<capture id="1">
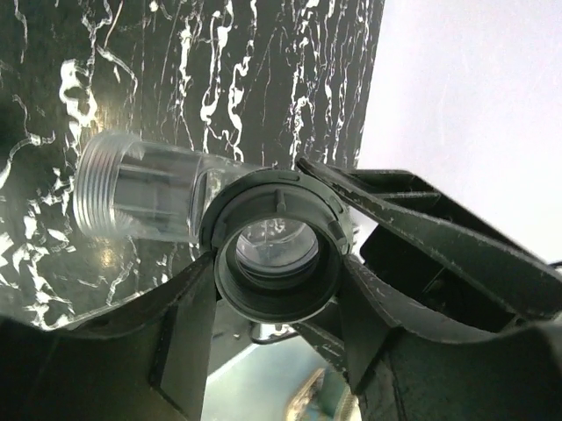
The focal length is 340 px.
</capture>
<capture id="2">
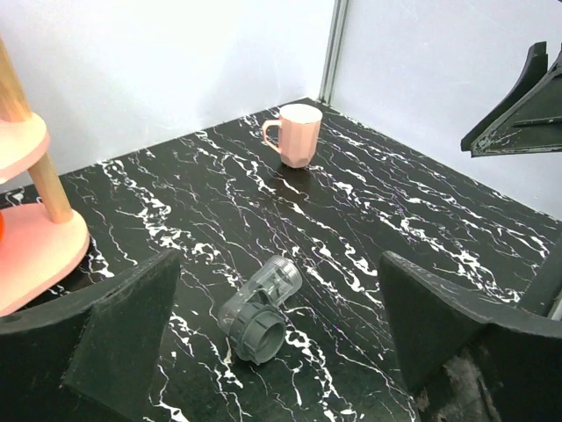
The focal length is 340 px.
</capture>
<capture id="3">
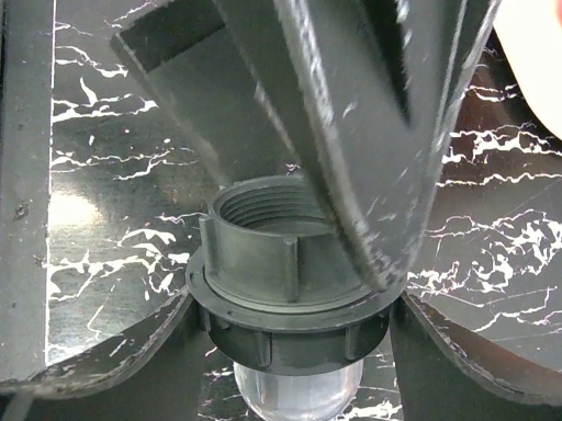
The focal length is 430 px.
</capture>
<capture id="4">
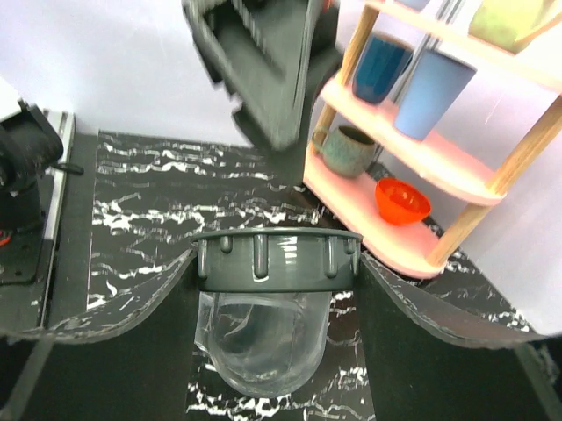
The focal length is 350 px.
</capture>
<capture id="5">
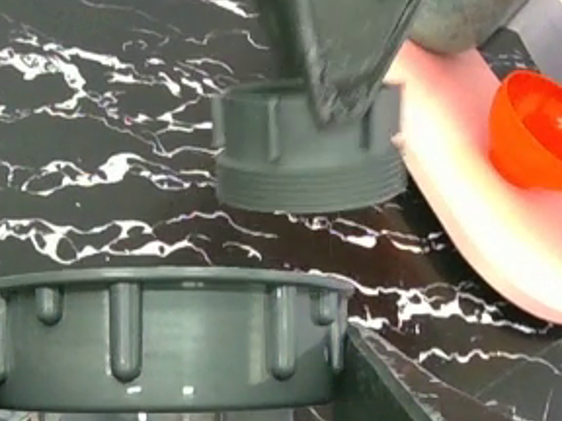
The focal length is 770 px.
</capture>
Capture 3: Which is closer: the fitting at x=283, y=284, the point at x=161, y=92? The fitting at x=283, y=284.
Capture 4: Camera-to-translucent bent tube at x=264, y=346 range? Approximately 4.9 inches.
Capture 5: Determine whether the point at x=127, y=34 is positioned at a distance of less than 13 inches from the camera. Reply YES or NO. NO.
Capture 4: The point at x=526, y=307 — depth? Approximately 24.6 inches.
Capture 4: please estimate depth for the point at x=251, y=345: Approximately 4.9 inches.
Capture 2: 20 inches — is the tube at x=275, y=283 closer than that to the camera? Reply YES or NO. YES.
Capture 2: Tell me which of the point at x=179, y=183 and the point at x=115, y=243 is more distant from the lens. The point at x=179, y=183.
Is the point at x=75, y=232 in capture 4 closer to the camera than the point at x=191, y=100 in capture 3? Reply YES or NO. NO.
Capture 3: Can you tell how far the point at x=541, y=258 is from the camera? Approximately 16.0 inches.
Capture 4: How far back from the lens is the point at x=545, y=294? Approximately 23.5 inches.
